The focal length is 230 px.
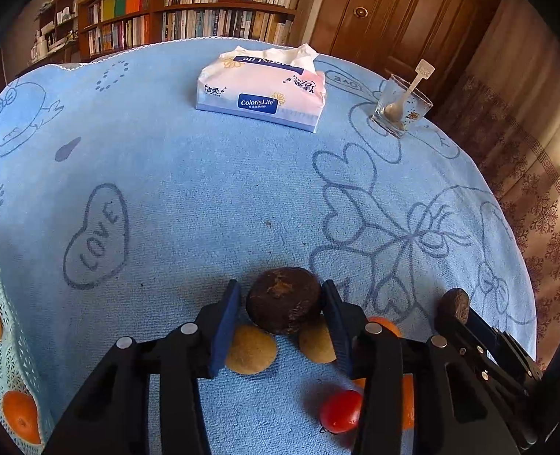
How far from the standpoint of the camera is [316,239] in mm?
156

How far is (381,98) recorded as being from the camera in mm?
252

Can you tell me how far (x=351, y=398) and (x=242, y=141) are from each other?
205 mm

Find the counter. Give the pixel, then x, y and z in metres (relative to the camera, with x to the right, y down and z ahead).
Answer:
[193,180], at (-0.064, -0.035, 0.157)

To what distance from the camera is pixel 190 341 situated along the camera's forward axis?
0.220 feet

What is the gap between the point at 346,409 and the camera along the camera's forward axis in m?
0.085

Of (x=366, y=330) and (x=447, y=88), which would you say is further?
(x=447, y=88)

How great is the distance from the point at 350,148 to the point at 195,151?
0.501 ft

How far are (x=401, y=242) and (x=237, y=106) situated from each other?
7.69 inches

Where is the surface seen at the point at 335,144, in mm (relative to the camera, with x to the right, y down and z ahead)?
(56, -85, 214)

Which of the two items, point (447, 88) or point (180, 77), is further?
point (447, 88)

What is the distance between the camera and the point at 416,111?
0.230 m

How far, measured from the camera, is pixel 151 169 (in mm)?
152

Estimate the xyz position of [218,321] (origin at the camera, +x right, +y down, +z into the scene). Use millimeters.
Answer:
(-24, 37, 81)

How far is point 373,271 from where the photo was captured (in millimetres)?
154

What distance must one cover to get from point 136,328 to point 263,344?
7.3 cm

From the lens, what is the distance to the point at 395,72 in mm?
901

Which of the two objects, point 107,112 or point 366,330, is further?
point 107,112
